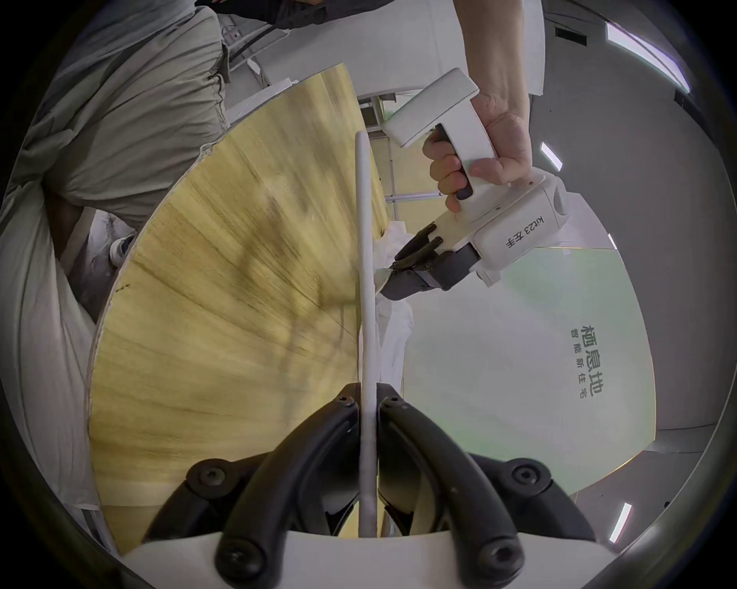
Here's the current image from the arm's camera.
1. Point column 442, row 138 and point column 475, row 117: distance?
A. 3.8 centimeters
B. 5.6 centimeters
A. 3.8 centimeters
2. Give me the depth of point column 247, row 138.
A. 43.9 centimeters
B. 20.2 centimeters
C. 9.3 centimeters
C. 9.3 centimeters
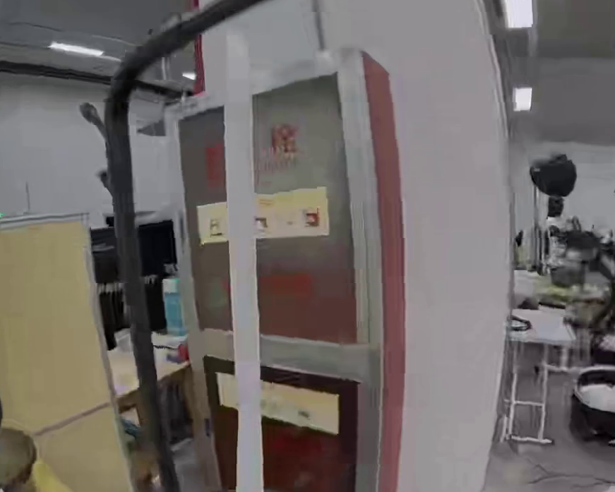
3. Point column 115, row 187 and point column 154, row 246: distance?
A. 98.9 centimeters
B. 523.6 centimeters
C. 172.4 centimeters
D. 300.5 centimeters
D. 300.5 centimeters
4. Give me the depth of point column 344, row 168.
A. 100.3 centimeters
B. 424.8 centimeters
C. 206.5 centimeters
A. 100.3 centimeters
